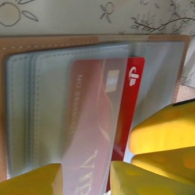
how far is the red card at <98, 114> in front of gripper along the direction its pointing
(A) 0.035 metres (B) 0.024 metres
B
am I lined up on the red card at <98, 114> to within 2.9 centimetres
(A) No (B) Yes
B
